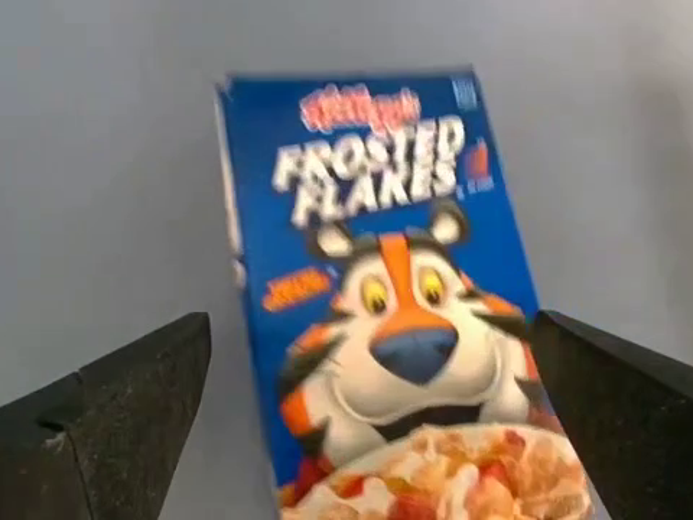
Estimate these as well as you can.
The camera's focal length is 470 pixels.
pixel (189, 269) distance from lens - 14.4cm
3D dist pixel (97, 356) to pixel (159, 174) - 5.8cm
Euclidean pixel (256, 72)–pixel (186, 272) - 7.6cm
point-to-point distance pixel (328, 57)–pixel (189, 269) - 9.3cm
